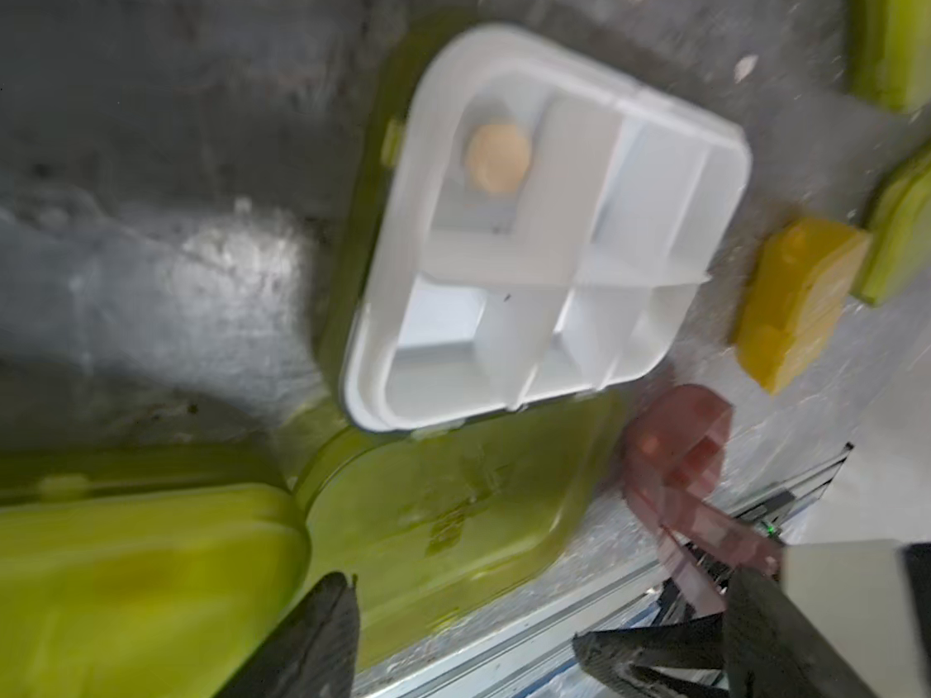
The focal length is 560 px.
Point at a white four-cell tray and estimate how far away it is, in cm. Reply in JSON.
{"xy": [529, 297], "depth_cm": 9.9}
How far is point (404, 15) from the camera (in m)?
0.079
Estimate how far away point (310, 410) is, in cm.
10.2
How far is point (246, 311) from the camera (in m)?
0.085
